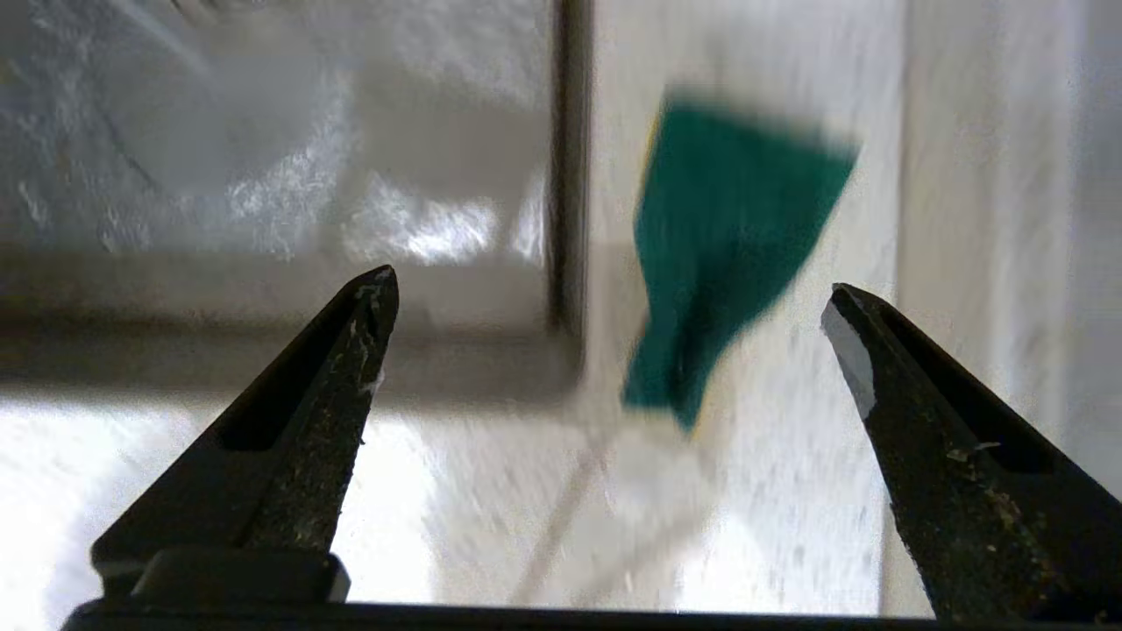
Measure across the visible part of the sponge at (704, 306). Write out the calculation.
Physical size ≈ 10.5 cm
Edges: (671, 413), (763, 120)
Apparent size = √((763 − 671)² + (413 − 120)²) = 307 px
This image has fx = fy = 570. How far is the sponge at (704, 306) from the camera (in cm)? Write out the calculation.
Depth = focal length × physical size / apparent size = 570 × 10.5 / 307 = 19.5 cm
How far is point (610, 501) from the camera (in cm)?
19.1
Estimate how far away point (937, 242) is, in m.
0.183
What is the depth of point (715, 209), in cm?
19.3
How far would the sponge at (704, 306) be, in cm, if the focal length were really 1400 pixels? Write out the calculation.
Depth = focal length × physical size / apparent size = 1400 × 10.5 / 307 = 47.9 cm
